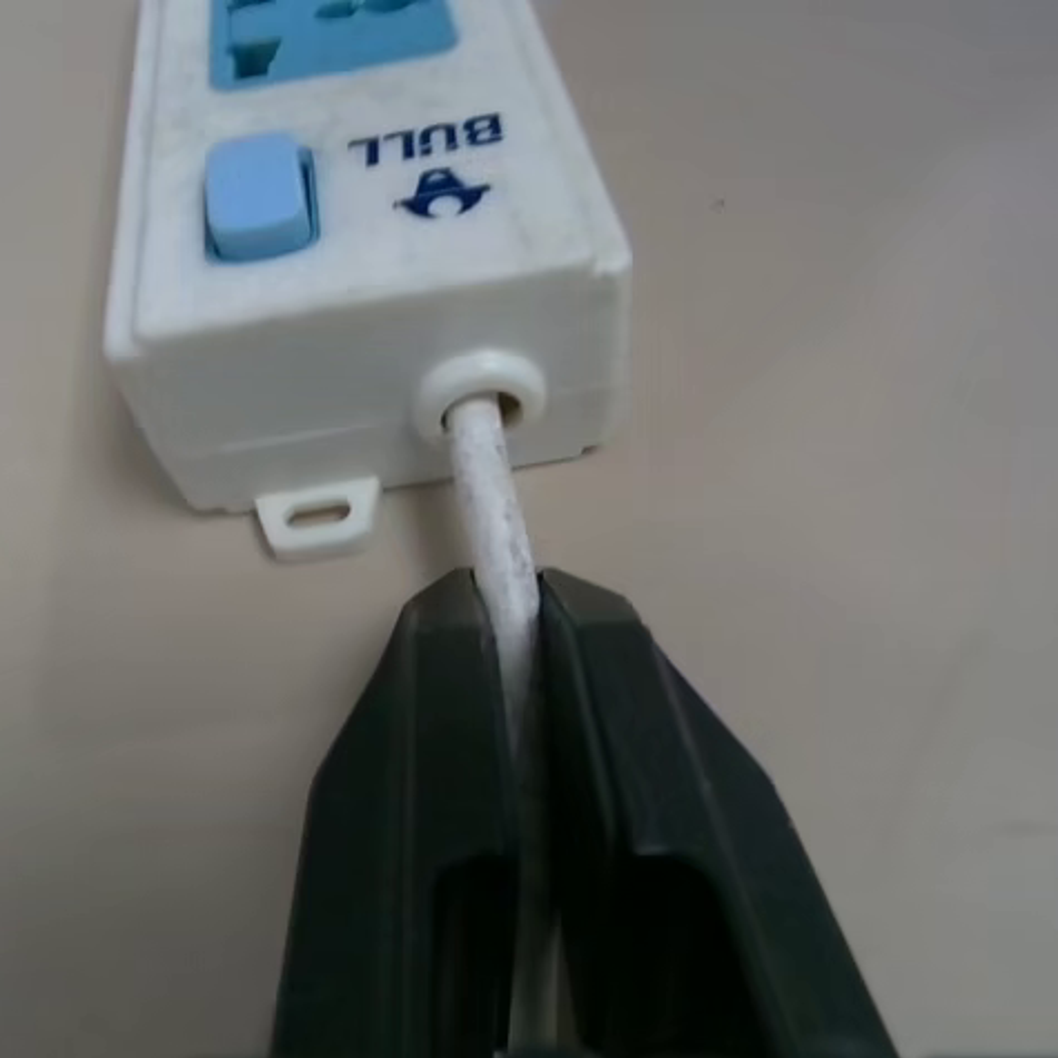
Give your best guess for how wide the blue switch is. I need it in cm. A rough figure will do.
Approx. 1 centimetre
